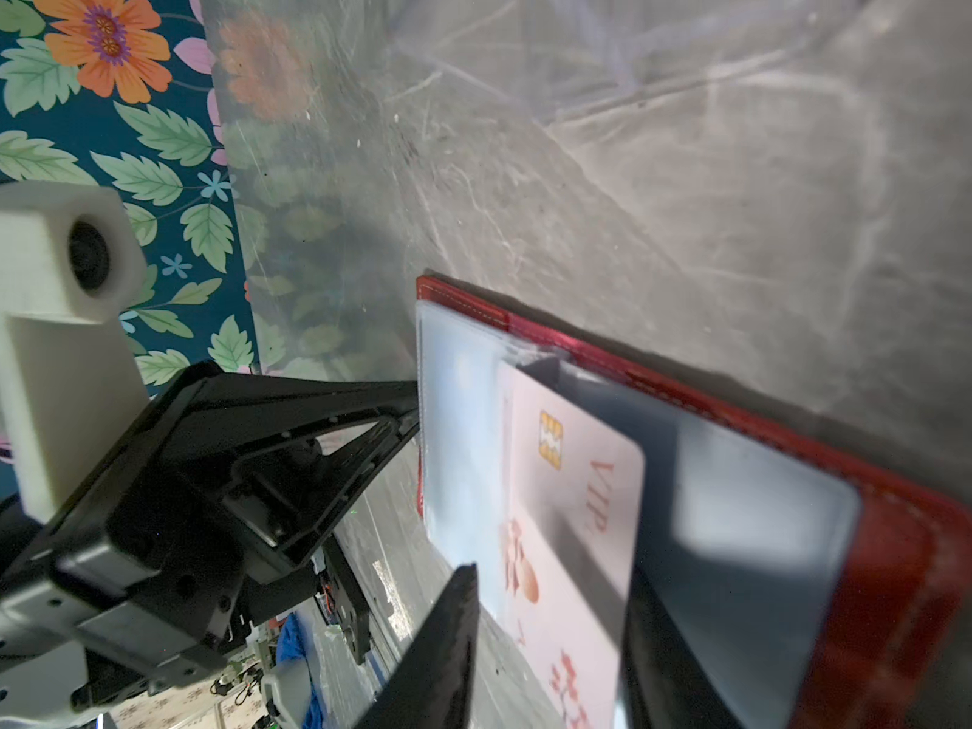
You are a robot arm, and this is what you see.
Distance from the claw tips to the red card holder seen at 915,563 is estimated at 0.07 m.
